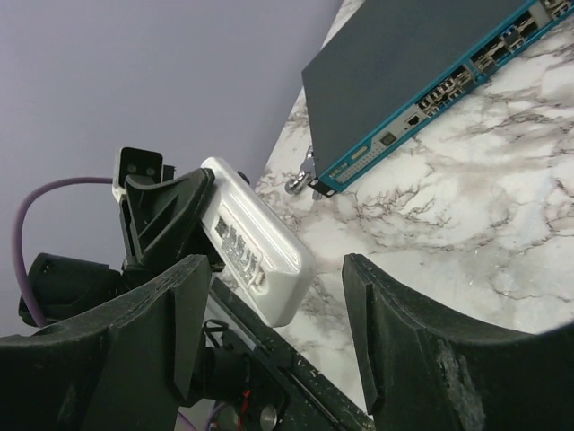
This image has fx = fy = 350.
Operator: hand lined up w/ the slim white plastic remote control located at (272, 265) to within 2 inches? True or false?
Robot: true
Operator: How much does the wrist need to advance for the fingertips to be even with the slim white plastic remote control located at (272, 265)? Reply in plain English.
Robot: The approach depth from the fingertips to the slim white plastic remote control located at (272, 265) is about 1.8 centimetres.
